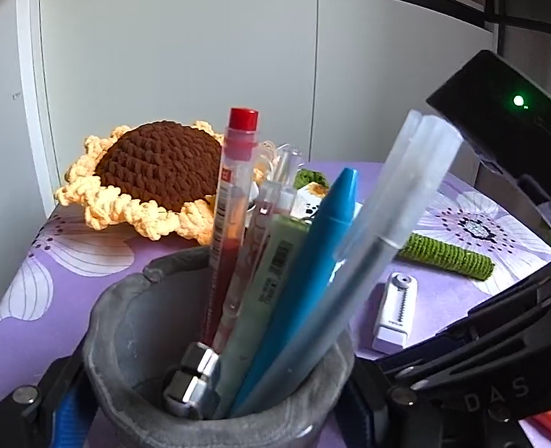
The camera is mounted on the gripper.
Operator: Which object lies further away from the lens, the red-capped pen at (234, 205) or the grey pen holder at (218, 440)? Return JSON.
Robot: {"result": "red-capped pen"}
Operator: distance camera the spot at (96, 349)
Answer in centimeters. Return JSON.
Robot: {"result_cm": 7.9}
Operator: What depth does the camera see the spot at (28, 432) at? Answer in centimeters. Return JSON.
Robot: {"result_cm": 5.5}
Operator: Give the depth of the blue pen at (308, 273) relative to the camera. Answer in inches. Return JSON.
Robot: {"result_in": 3.2}
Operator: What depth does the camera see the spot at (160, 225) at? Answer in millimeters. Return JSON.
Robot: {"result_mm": 250}
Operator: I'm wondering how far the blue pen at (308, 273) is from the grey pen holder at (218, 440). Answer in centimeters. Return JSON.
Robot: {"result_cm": 4.3}
